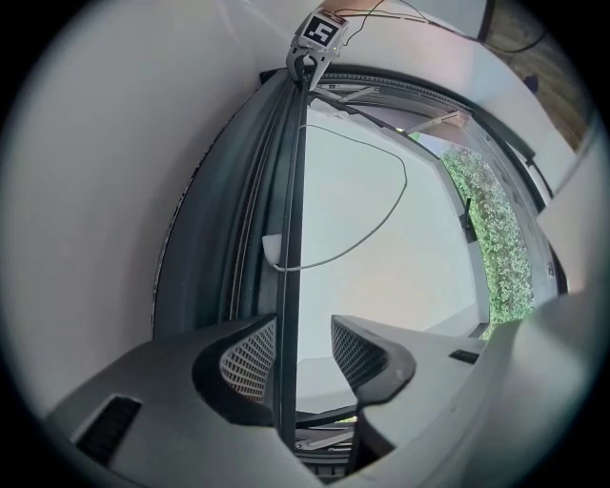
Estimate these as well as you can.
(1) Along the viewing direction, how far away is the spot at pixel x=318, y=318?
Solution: 206 millimeters.
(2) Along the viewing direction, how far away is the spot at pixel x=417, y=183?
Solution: 417 millimeters.
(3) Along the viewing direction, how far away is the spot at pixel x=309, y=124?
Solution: 375 millimeters.
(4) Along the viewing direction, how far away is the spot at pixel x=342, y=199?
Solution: 297 millimeters.
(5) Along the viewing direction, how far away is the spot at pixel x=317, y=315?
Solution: 208 millimeters.
